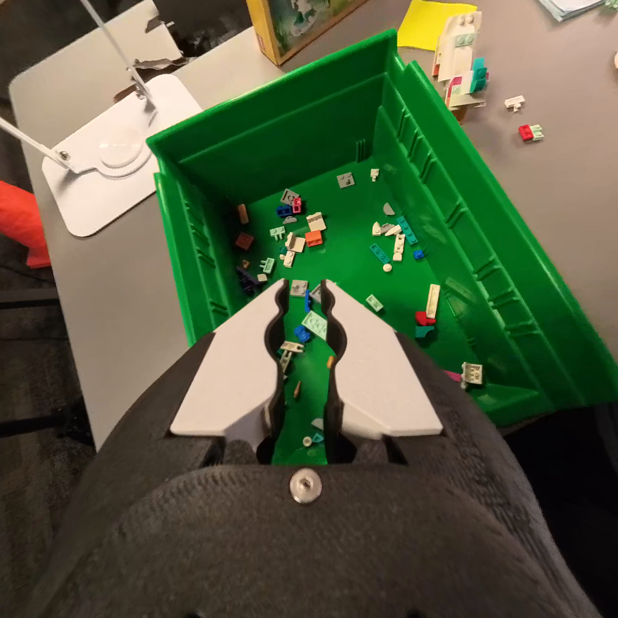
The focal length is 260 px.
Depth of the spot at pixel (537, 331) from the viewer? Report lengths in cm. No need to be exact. 16
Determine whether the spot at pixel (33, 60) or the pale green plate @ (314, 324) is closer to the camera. pale green plate @ (314, 324)
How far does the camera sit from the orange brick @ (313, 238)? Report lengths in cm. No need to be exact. 27
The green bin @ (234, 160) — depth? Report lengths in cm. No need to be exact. 25
